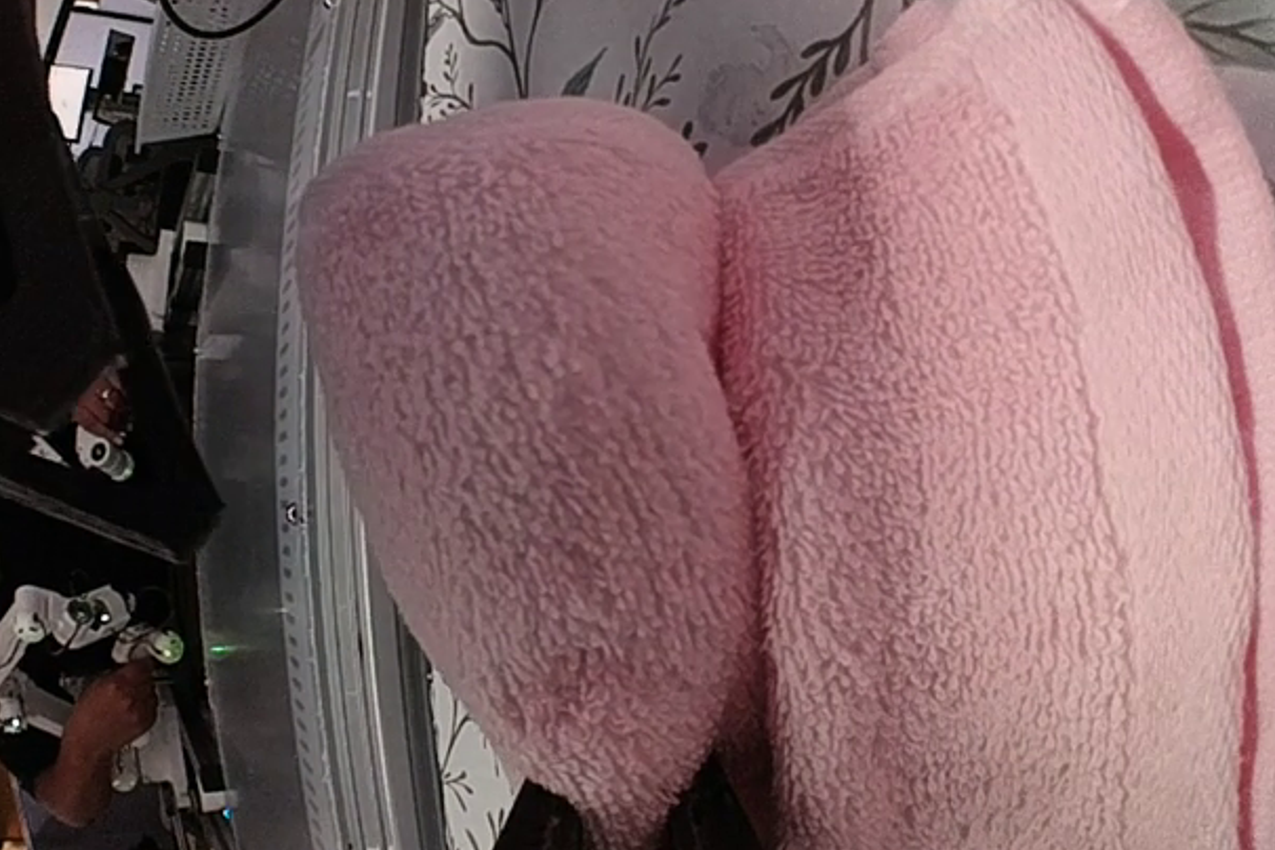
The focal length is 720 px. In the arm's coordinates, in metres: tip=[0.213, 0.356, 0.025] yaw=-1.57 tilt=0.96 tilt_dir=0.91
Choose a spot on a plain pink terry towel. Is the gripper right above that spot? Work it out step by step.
Plain pink terry towel: pixel (979, 373)
Going straight down, the gripper lands at: (726, 737)
Gap right in the image ≈ 0.042 m
Gap up in the image ≈ 0.055 m
Image right, in the arm's axes = (cos(yaw), sin(yaw)) = (cos(-1.57), sin(-1.57)) = (0.001, -1.000)
Image up, in the arm's axes = (-sin(yaw), cos(yaw)) = (1.000, 0.001)
Move = gap right × image right + gap up × image up = 0.042 × (0.001, -1.000) + 0.055 × (1.000, 0.001) = (0.055, -0.042) m
New position = tip + move = (0.213, 0.356) + (0.055, -0.042) = (0.268, 0.314) m
Length of the move = √(0.055² + (-0.042)²) = 0.069 m
Lined up (within 0.02 m)? 0.069 ≥ 0.02, so no
